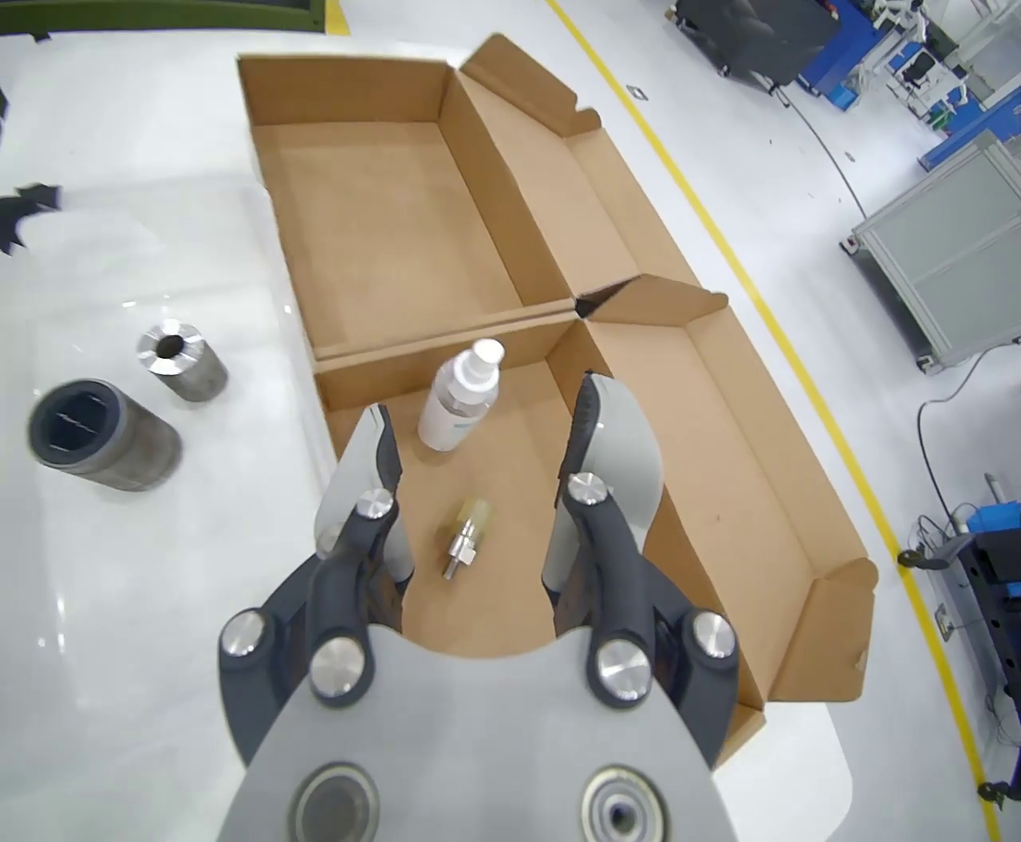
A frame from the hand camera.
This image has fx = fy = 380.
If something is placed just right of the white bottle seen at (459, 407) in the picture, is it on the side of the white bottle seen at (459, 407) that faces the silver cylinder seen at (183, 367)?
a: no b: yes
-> a
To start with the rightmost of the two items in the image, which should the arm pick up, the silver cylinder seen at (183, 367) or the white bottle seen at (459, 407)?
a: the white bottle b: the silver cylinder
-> a
